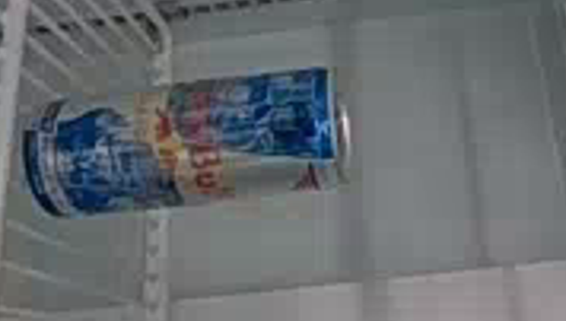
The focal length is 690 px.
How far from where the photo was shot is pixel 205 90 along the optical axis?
0.970ft

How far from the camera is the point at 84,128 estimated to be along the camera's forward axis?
298 mm

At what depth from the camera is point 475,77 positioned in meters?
0.454

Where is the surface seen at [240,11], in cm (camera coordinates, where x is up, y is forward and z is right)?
(10.2, 47.7, -2.8)

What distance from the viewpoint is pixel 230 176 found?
0.290 metres

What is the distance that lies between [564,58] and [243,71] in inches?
8.68

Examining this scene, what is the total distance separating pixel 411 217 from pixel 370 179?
0.122 feet

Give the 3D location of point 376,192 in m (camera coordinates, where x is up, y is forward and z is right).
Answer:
(-0.021, 0.446, 0.062)

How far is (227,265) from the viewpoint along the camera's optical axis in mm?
449

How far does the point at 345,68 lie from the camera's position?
47.7 centimetres

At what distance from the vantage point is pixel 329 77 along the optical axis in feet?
0.937

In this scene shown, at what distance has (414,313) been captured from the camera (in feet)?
1.301

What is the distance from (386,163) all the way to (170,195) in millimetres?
190

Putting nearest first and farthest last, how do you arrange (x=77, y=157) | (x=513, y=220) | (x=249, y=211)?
1. (x=77, y=157)
2. (x=513, y=220)
3. (x=249, y=211)

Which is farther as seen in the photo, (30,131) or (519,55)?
(519,55)

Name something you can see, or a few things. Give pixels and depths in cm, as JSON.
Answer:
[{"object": "can", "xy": [186, 144], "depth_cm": 28.8}]

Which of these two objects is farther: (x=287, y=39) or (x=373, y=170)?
(x=287, y=39)

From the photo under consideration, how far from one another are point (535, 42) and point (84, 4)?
0.936 feet
